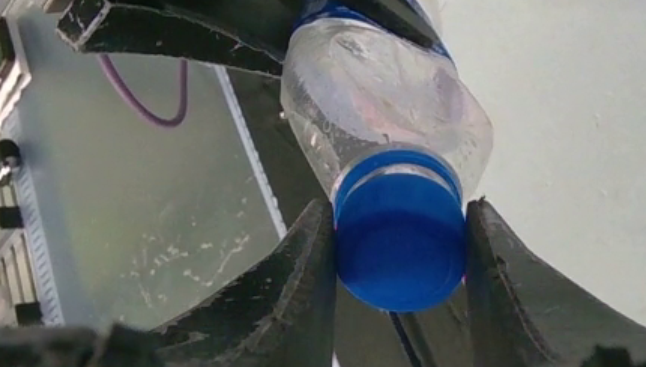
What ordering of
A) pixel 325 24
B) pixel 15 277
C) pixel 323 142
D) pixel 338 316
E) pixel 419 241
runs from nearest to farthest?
pixel 338 316
pixel 419 241
pixel 323 142
pixel 325 24
pixel 15 277

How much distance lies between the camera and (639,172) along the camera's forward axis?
321 millimetres

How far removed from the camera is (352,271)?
13.8 centimetres

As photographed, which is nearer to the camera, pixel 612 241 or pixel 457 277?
pixel 457 277

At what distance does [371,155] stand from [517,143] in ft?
0.802

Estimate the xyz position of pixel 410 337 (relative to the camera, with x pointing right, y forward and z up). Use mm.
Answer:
(57, 419, -98)

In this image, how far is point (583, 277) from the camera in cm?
34.2

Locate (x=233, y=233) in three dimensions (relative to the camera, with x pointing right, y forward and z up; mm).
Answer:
(-70, 541, -40)

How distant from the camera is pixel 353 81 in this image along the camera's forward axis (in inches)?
7.49

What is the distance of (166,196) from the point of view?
61.1 centimetres

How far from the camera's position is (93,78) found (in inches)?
28.02

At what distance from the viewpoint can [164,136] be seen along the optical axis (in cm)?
61.6

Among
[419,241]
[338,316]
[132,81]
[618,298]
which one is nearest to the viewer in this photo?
[338,316]

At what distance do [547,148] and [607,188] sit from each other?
4.2cm

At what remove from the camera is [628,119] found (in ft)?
1.067

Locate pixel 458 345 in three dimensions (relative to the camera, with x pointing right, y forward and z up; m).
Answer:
(0.083, 0.394, -0.098)

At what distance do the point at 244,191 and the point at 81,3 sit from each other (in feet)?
1.139

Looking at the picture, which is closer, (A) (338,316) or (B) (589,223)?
(A) (338,316)

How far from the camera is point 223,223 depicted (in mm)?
552

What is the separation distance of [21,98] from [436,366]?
0.647 m

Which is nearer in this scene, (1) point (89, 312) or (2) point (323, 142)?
(2) point (323, 142)

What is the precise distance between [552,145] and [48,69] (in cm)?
62.9

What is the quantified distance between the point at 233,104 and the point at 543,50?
274 mm
